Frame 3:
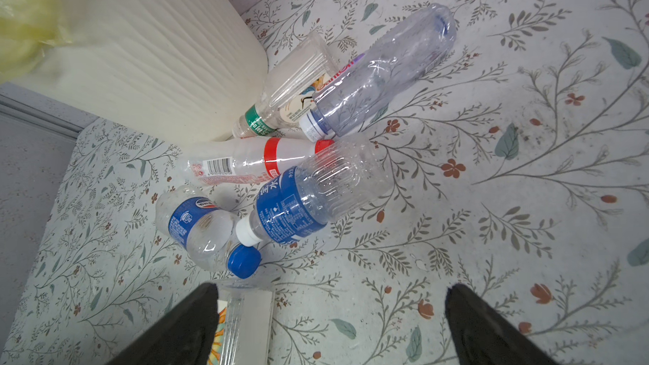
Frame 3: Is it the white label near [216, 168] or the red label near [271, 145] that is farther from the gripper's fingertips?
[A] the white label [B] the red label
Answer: [A]
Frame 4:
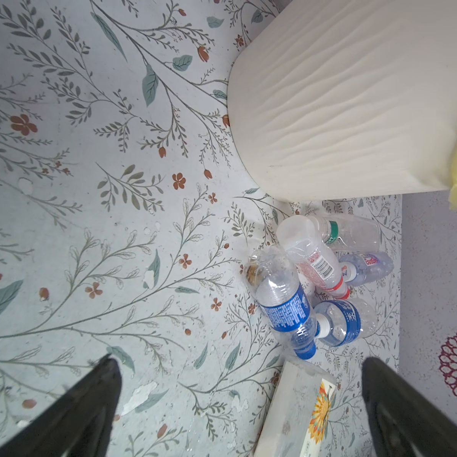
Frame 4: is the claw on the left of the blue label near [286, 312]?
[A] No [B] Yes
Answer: [B]
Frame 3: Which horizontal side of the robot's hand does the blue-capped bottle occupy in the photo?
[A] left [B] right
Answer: [A]
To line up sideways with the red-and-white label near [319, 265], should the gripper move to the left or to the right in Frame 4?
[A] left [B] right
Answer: [B]
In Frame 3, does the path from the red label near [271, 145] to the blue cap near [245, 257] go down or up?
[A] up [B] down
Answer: [B]
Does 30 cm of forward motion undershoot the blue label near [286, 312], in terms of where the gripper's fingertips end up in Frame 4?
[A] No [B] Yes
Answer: [A]
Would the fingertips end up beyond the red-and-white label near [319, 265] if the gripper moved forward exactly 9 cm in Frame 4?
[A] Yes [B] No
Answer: [B]
